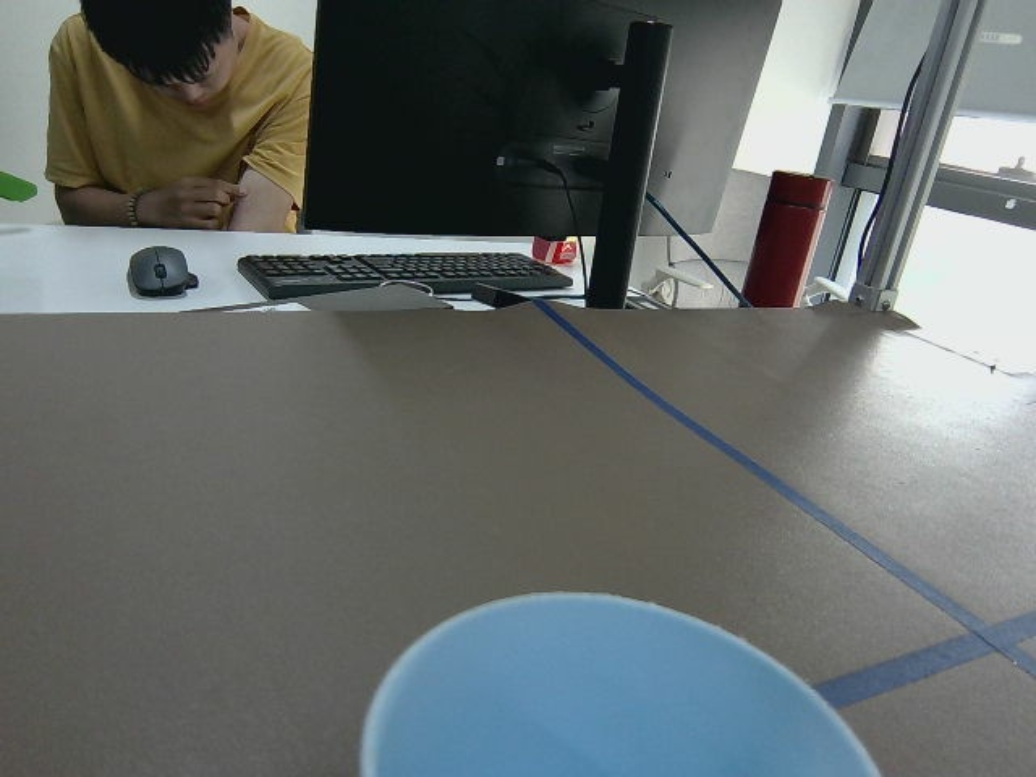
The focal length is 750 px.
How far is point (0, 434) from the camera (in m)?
0.334
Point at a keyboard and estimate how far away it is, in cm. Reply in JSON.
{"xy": [282, 275], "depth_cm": 87.9}
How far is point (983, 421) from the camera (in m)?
0.529
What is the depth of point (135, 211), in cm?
119.6
